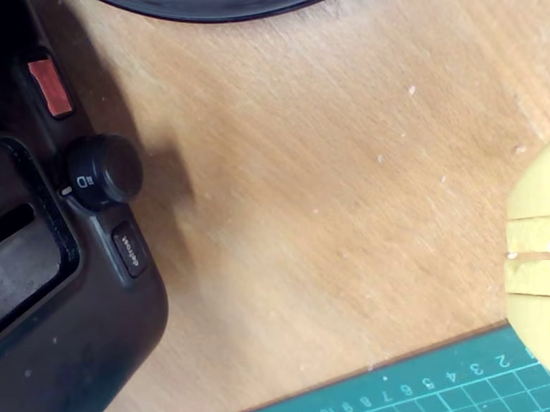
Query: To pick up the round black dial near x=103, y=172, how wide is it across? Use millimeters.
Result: 37 mm
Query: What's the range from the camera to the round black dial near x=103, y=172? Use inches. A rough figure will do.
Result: 10 in
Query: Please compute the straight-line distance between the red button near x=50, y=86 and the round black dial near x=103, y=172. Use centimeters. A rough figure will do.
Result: 5 cm
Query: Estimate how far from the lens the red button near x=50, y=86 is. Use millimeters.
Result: 262 mm
